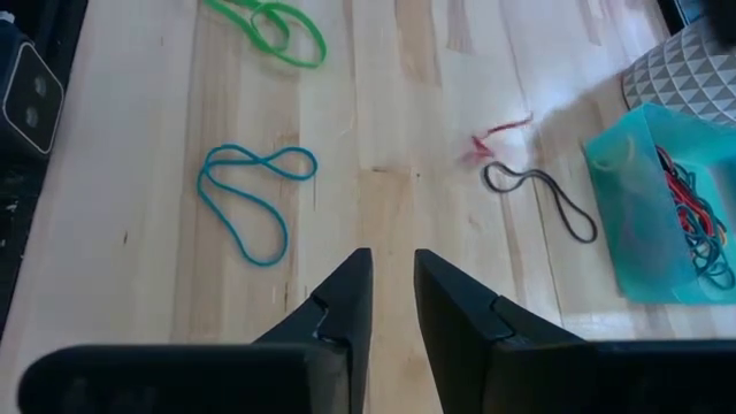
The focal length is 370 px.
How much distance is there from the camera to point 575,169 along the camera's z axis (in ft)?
1.250

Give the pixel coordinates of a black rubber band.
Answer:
(550,183)

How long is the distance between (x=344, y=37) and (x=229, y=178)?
162mm

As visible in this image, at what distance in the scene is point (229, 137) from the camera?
0.250 metres

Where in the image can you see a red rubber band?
(511,125)

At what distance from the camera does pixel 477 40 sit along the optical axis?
387 mm

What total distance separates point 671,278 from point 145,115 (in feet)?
1.356

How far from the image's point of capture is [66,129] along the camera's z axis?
213 mm

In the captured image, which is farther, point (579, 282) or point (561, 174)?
point (561, 174)

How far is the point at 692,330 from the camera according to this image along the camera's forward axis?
1.216 ft

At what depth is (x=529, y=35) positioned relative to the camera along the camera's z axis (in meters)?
0.428

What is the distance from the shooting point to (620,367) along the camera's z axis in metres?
0.036

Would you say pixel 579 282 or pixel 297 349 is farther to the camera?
pixel 579 282

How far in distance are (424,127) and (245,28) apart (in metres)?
0.160

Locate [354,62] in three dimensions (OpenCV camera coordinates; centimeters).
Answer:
(-1.0, -11.9, 31.3)

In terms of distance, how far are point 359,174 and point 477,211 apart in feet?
0.352

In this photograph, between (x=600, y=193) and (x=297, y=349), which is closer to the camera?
(x=297, y=349)

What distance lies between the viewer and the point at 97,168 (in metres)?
0.213

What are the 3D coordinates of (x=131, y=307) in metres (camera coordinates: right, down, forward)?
(-0.125, 0.055, 0.199)
